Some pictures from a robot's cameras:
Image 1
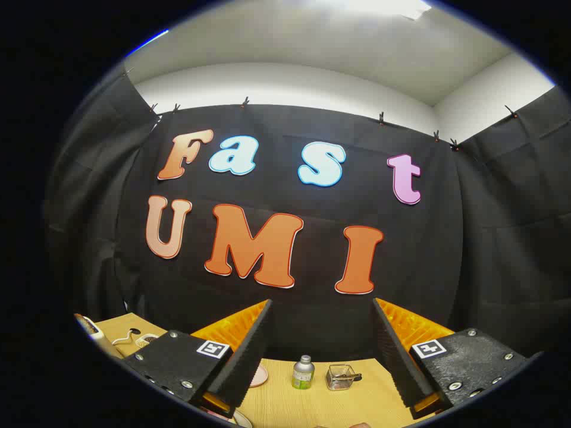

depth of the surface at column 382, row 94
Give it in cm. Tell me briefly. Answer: It's about 159.6 centimetres away.
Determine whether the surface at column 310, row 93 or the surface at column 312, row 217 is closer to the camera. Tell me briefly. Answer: The surface at column 312, row 217 sits closer.
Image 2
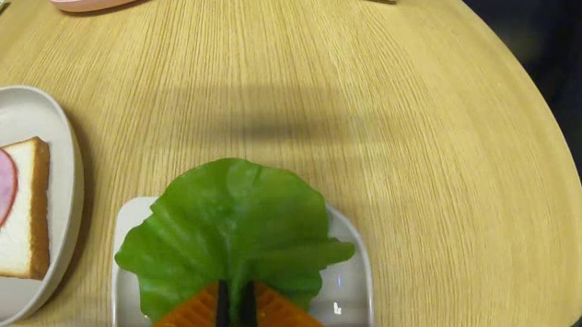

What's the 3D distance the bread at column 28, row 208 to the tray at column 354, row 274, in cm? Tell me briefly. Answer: Estimated: 20.2 centimetres.
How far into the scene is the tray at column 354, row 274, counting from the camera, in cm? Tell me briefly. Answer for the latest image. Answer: Looks like 16.1 centimetres.
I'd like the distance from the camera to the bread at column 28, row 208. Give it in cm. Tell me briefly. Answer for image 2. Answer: About 12.9 centimetres from the camera.
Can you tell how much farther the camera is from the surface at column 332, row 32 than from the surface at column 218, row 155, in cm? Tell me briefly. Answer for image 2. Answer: The surface at column 332, row 32 is 7.9 centimetres farther back.
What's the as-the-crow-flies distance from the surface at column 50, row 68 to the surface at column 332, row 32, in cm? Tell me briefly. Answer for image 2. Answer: Around 27.9 centimetres.
